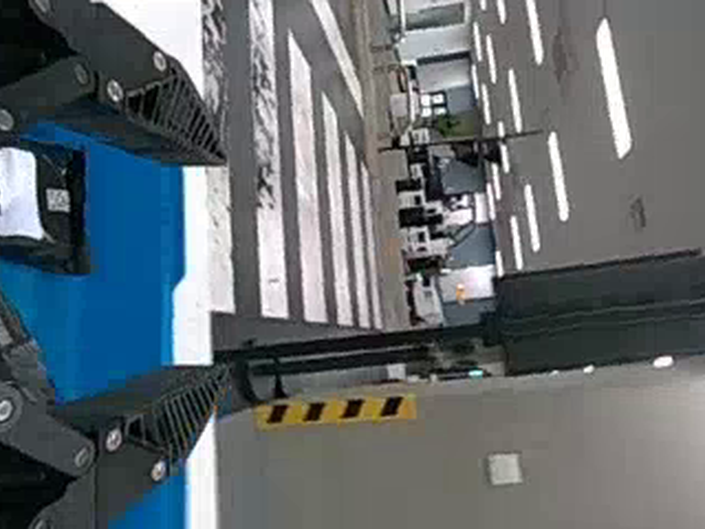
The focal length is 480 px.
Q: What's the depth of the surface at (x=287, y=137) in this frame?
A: 335 cm.
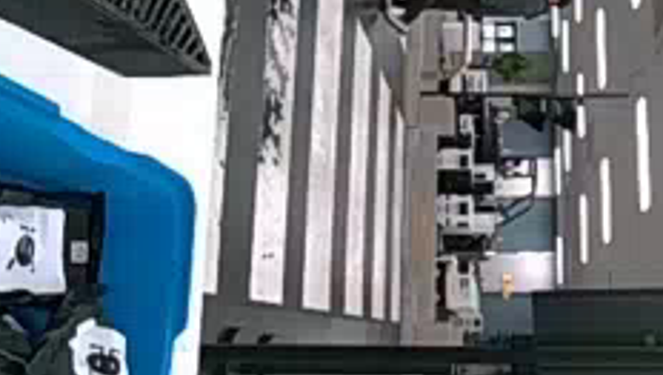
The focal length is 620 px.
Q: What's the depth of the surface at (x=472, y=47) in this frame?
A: 774 cm.
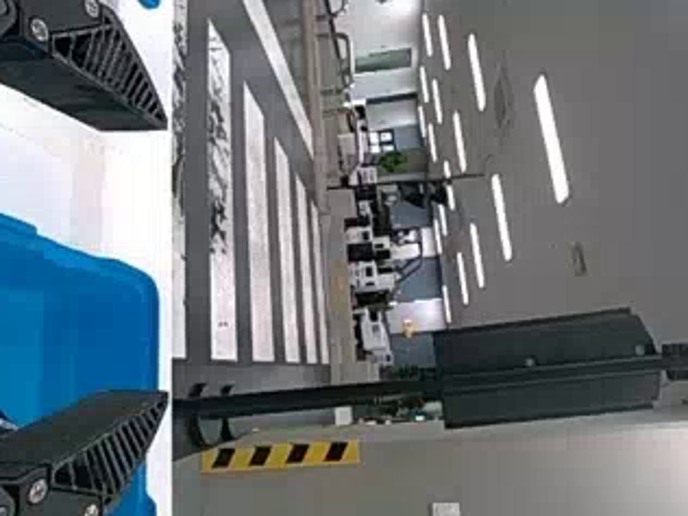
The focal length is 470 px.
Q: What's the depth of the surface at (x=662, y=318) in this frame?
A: 301 cm.
